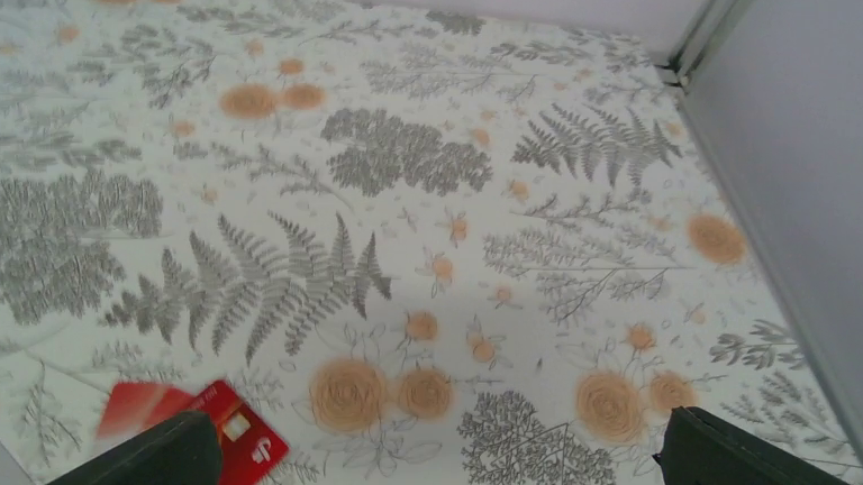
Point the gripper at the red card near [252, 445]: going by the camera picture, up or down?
down

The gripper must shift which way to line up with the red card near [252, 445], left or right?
left

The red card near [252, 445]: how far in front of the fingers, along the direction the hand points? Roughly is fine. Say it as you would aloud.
ninety-seven millimetres

